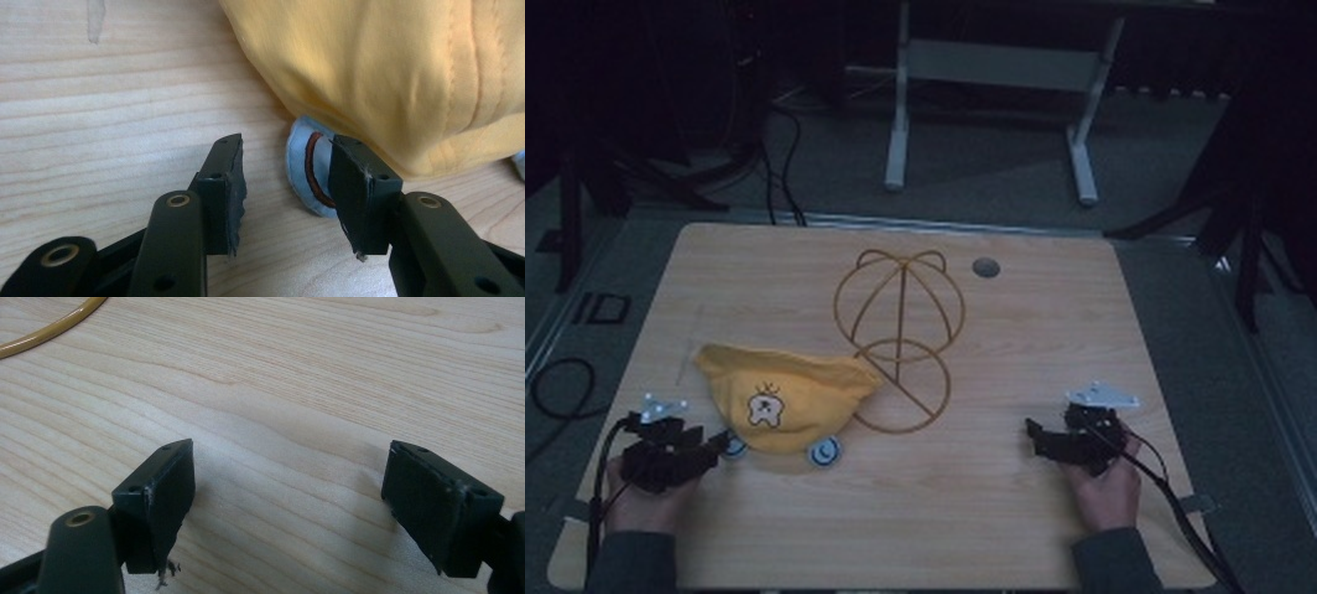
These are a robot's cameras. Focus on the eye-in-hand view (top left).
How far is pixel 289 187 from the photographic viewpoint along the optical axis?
12.6cm

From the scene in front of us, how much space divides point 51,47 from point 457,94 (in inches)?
7.05

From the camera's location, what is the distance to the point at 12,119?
0.387 feet

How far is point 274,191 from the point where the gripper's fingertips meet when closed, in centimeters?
2.2

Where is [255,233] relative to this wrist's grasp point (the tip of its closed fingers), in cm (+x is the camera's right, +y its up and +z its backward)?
(-1.3, -3.4, -0.4)

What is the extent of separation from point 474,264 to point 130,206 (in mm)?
114

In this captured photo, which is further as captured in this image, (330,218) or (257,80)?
(257,80)

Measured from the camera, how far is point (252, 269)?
110mm

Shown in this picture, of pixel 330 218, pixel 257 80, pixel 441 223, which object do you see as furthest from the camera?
pixel 257 80

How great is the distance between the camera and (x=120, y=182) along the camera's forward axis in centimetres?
11.5

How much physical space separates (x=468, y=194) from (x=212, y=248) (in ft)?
0.44

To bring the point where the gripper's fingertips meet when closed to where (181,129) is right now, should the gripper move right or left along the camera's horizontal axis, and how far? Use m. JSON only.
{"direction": "left", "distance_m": 0.049}

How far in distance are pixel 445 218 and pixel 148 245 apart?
68mm

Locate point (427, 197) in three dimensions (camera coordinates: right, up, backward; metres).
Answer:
(0.044, -0.013, -0.071)

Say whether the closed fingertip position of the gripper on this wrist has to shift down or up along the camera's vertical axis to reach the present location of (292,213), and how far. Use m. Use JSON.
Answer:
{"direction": "down", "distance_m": 0.027}

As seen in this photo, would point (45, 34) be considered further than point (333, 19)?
Yes

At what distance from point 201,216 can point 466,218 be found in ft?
0.44

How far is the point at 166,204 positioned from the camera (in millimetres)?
70

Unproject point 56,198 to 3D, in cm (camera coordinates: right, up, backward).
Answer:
(-8.4, -2.0, -10.9)

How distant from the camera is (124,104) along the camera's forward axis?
0.13 m

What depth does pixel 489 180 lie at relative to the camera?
0.466 feet

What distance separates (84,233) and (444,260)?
11.9 cm

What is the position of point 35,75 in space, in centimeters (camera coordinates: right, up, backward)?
(-10.9, 3.5, -12.7)

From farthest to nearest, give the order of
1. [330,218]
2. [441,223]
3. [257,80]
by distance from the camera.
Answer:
[257,80]
[330,218]
[441,223]

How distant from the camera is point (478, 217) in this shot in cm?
13.3

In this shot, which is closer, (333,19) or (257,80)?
(333,19)

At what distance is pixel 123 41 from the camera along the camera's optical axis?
0.466ft
